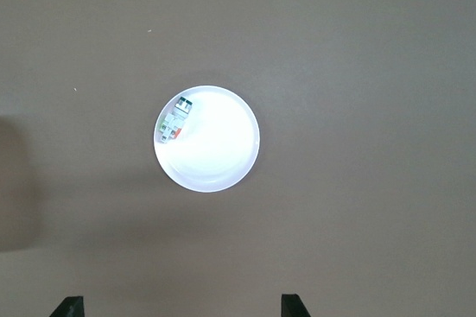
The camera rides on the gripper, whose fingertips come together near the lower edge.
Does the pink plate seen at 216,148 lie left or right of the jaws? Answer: Right
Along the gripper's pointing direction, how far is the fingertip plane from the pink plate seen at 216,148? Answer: Approximately 444 mm
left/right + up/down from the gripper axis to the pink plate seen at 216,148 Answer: Right by 35 mm, up by 64 mm
